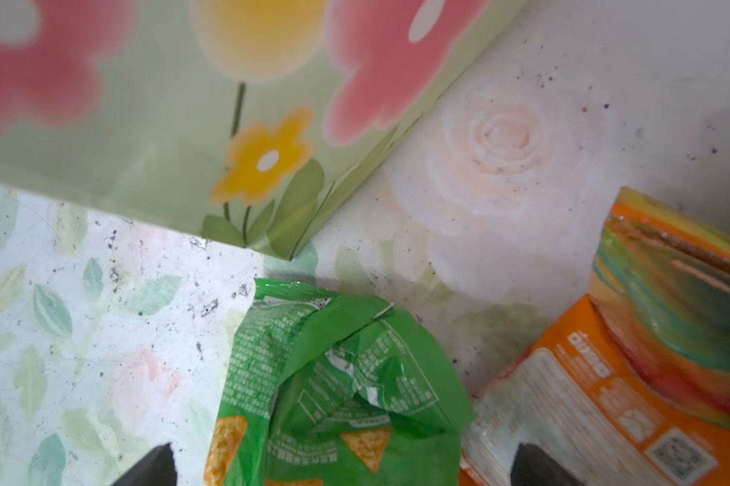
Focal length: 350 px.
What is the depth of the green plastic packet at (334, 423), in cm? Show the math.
Real span ≈ 9.0 cm
Opposite edges: (218, 415), (461, 432)
Span in the image = √((461 − 218)² + (432 − 415)²) = 244 px
Distance = focal length × real span ÷ span in the image = 350 × 9.0 ÷ 244 = 12.9 cm
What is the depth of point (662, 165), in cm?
16.6
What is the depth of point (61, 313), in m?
0.205
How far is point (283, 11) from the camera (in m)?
0.066
